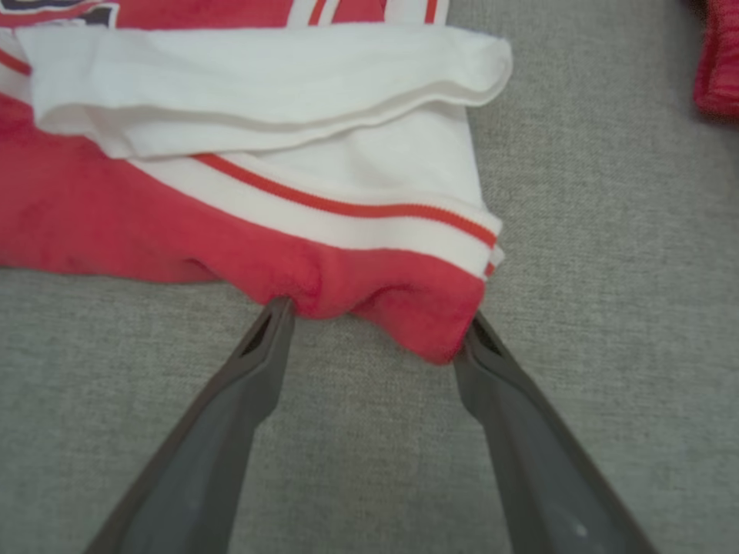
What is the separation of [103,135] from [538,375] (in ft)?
0.453

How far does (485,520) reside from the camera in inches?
3.92

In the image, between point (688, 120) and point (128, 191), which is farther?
point (688, 120)

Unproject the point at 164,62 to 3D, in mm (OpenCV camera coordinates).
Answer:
(-57, -59, 101)

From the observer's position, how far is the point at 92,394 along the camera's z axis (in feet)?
0.338

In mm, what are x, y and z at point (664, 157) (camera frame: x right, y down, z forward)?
(99, -40, 128)

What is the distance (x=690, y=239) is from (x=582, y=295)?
1.68 inches

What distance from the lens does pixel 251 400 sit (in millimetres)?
75

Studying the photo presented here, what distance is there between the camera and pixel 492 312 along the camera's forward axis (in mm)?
112

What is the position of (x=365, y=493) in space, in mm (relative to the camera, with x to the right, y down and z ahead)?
(-1, 58, 100)

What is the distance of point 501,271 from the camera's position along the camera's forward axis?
11.5 cm

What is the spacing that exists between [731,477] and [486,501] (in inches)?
2.75

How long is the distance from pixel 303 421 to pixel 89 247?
0.080m

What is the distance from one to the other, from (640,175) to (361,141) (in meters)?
0.094

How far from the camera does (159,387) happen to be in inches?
4.09

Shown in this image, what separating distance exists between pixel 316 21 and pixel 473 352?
123mm

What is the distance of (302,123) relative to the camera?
10.3cm

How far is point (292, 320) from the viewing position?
99 millimetres

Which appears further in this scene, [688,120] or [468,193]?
[688,120]

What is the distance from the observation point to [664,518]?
10.1 cm

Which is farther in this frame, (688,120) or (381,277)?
(688,120)
